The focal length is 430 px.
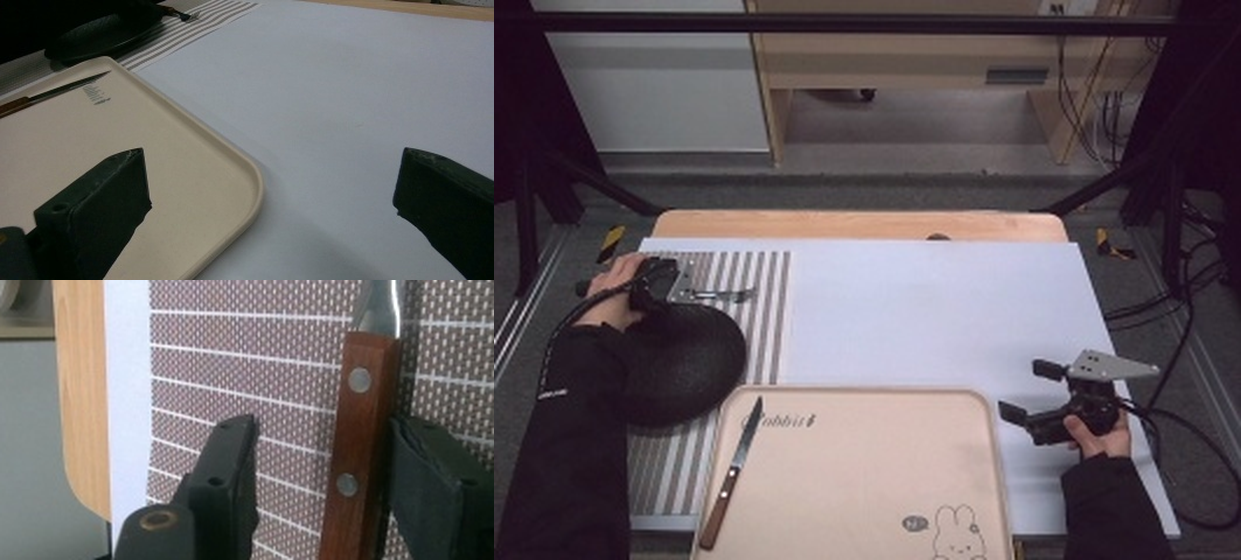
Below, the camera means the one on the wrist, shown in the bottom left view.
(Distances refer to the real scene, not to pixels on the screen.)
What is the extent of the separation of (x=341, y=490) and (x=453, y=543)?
31mm

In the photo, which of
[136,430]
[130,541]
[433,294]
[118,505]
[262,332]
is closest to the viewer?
[130,541]

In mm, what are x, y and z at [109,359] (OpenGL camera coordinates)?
(-61, 27, -196)

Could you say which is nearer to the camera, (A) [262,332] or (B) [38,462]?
(A) [262,332]

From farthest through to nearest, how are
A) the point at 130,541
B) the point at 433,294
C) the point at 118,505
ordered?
the point at 118,505, the point at 433,294, the point at 130,541

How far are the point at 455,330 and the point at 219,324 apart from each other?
7.8 centimetres

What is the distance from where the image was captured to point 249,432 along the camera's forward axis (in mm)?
96

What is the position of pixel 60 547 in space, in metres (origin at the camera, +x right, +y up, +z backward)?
(-0.517, -0.354, -1.224)

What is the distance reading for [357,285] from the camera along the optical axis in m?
0.109

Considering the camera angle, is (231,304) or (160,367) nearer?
(231,304)

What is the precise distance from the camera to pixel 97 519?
1.287 meters

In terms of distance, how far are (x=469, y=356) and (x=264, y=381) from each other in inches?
2.43

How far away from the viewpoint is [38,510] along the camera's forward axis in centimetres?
116.9

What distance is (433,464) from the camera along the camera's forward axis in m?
0.073

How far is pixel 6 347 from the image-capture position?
1069 millimetres

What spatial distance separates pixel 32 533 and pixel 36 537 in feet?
0.056

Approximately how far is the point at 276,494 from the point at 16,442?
112.8cm

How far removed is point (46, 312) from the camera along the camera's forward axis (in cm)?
155.0

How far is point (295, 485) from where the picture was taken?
0.436 ft

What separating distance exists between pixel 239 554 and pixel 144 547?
0.020m

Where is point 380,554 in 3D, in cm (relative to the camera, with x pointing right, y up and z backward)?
(3.3, -3.3, -10.2)

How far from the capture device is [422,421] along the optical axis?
0.091 m

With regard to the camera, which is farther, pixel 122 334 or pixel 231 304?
pixel 122 334
